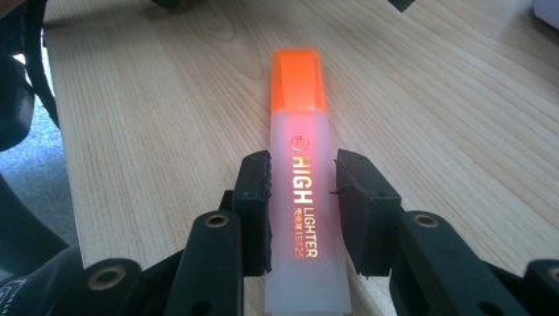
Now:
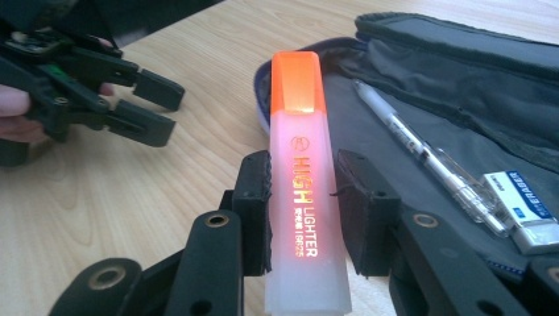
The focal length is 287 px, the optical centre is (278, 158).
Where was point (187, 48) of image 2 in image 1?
out of view
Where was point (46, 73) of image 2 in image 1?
moved
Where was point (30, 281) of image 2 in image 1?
[229, 160]
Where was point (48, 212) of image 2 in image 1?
[225, 78]
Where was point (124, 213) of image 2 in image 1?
[343, 100]
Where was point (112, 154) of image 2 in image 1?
[298, 22]
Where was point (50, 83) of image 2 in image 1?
moved
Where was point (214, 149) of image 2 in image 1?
[454, 41]
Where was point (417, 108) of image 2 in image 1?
out of view
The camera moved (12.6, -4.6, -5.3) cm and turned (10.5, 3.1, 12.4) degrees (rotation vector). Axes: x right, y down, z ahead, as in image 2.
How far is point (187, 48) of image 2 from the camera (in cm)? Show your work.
In image 1: out of view, so can't triangulate
Estimated depth ≈ 34.4 cm
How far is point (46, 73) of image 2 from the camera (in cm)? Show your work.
In image 1: it moved, so can't triangulate
Estimated depth ≈ 17.6 cm
